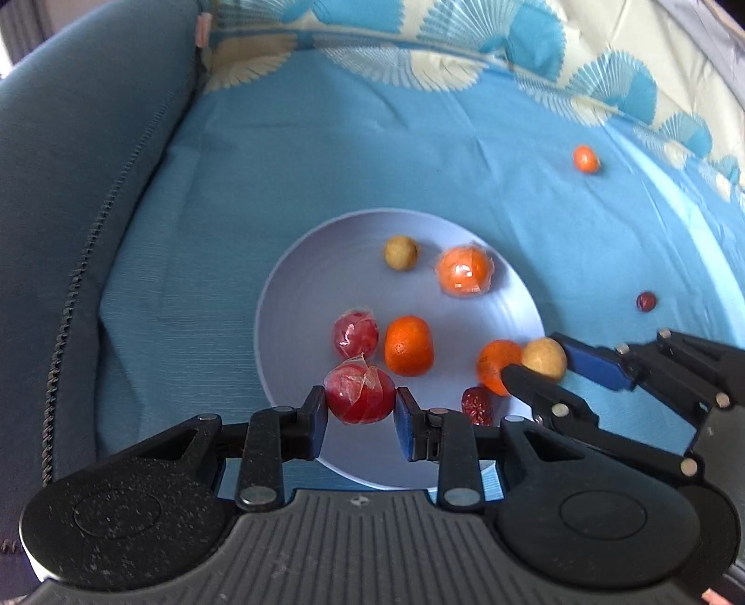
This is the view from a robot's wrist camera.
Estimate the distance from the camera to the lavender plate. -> 24.3 cm
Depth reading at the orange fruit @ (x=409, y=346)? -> 20.2 cm
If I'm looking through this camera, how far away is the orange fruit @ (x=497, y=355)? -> 21.0 cm
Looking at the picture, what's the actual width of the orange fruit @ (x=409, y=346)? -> 3.0 cm
